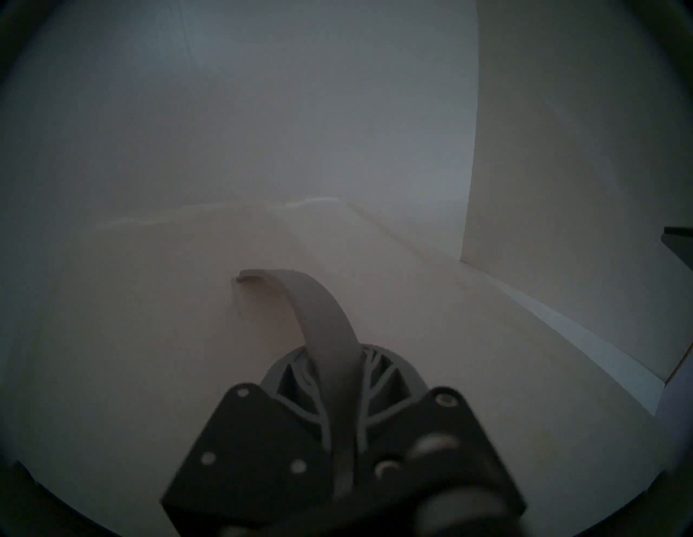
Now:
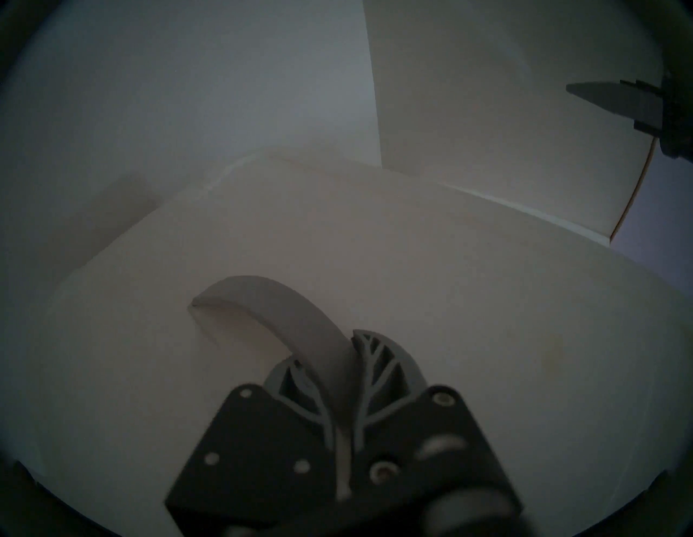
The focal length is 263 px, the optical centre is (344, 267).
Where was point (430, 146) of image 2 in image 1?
[515, 250]
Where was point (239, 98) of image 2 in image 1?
[349, 177]
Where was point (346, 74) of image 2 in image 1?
[447, 170]
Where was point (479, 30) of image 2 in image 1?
[585, 151]
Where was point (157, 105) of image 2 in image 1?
[279, 168]
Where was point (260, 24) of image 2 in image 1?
[382, 114]
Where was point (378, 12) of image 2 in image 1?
[489, 115]
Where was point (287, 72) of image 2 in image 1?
[396, 161]
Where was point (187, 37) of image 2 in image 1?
[318, 113]
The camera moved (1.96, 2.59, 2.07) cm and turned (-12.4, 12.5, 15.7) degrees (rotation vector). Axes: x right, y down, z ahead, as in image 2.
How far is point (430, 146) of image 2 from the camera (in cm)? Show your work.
Match in image 1: (515, 250)
Lens distortion: too large to triangulate
Depth ≈ 55.6 cm
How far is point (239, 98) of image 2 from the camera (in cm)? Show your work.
Match in image 1: (349, 177)
Lens distortion: too large to triangulate
Depth ≈ 33.7 cm
